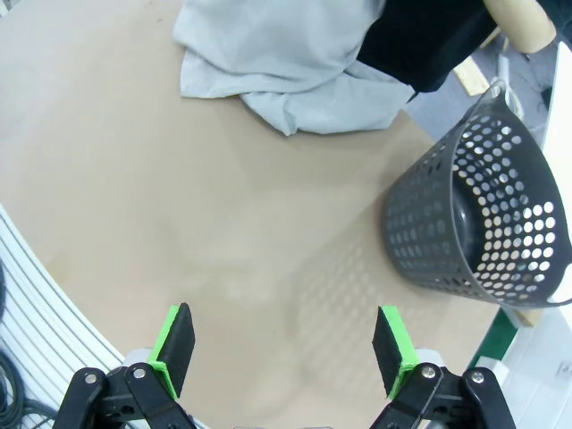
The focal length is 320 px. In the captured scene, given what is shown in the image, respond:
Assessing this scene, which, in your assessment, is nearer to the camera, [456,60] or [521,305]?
[521,305]

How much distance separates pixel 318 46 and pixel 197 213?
28.9 cm

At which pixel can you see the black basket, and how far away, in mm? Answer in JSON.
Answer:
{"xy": [483, 223], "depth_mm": 496}

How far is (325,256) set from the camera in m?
0.461

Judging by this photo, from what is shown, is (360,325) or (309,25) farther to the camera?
(360,325)

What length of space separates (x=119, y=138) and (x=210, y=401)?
39.5 centimetres

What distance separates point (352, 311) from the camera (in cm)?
45.6

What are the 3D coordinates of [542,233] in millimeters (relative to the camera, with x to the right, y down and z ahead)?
(384, 16, 378)

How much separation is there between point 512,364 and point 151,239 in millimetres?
1639

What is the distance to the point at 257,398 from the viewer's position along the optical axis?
0.404m

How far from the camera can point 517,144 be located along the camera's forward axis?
37.2 cm

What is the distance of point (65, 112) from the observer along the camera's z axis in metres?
0.406

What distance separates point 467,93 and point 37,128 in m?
2.304

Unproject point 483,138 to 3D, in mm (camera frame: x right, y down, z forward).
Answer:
(287, -123, 398)

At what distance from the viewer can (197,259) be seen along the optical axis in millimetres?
420

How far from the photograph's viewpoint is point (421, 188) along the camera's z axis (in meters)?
0.364

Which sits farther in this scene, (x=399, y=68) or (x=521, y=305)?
(x=399, y=68)

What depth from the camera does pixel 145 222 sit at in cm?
41.1
